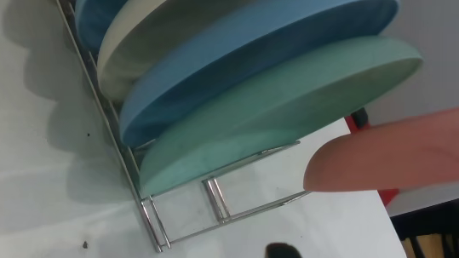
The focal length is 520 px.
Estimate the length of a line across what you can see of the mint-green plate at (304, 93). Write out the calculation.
True size: about 15.8 cm
Edge pixels: (140, 172), (407, 44)
Size in pixels = sqrt((407 - 140)^2 + (172 - 44)^2) = 296 px
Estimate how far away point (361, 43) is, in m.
0.26
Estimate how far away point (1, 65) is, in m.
0.32
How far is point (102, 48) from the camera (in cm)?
29.2
